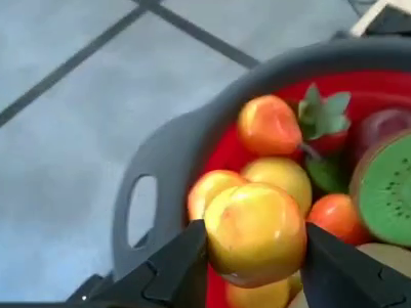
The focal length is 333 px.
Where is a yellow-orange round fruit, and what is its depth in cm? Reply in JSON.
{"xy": [254, 233], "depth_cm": 9.0}
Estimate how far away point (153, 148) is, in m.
0.155
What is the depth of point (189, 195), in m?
0.146
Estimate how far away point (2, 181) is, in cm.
135.5
